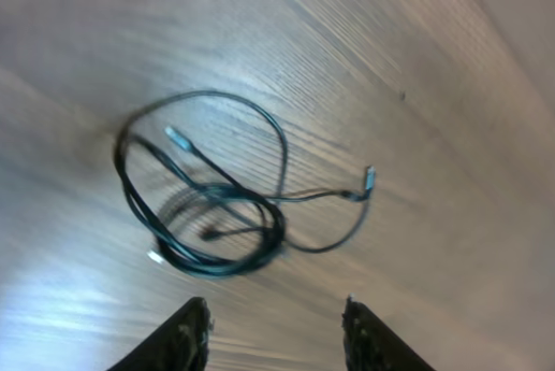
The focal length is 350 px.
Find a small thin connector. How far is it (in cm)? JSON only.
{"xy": [175, 134], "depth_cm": 36.0}
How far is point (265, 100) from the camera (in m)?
0.384
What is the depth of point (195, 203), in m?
0.387
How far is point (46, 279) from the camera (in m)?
0.352
